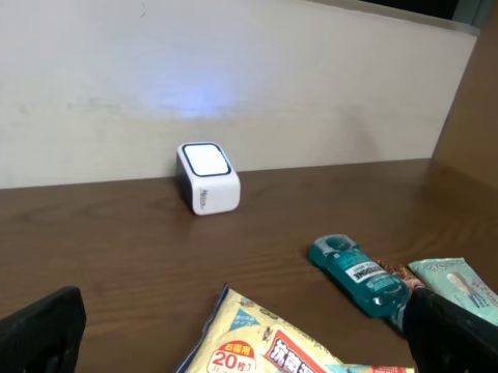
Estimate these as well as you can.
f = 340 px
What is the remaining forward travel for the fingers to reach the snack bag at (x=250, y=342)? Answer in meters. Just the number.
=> 0.133
